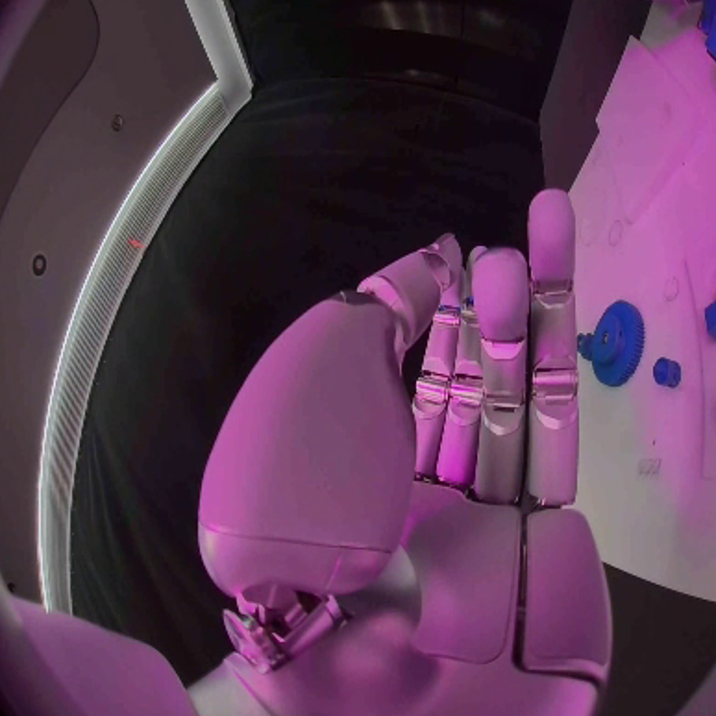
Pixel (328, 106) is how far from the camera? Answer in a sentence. Seen from the camera, pixel (328, 106) lies at a depth of 960 millimetres.
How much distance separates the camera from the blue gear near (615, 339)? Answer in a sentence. From where the picture was taken, the blue gear near (615, 339) is about 134 millimetres away.
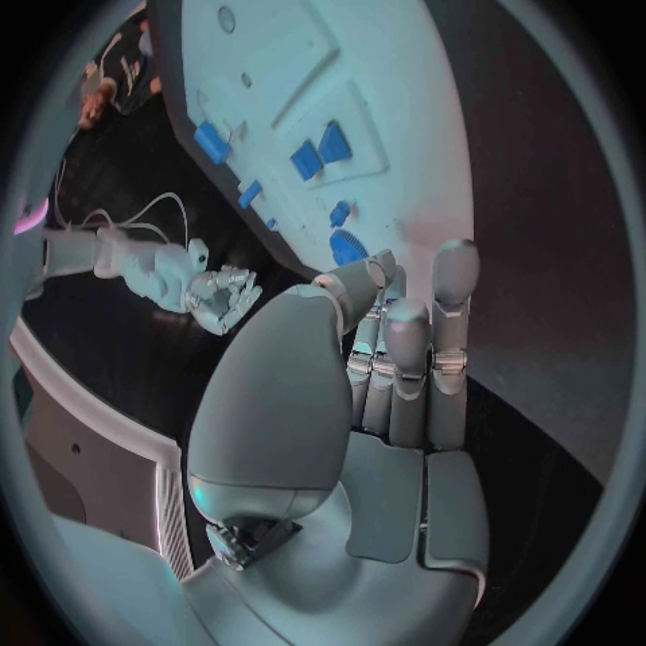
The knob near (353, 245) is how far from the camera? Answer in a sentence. Seen from the camera, the knob near (353, 245) lies at a depth of 197 millimetres.
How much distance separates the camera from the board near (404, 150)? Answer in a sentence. From where the picture was taken, the board near (404, 150) is about 86 millimetres away.
